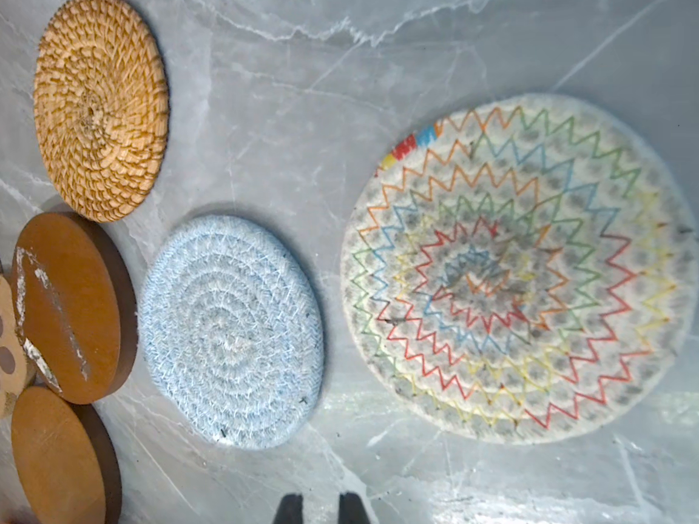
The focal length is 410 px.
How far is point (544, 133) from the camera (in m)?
0.12
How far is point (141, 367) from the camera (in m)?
0.23
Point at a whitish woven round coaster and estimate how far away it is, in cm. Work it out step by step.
Pixel: (520, 251)
Endpoints: (443, 118), (598, 426)
Size in the image = √((598 − 443)² + (426 − 118)²) = 345 px
Physical size ≈ 10.1 cm
Depth = focal length × physical size / size in the image = 410 × 10.1 / 345 = 12.0 cm
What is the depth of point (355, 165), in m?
0.15
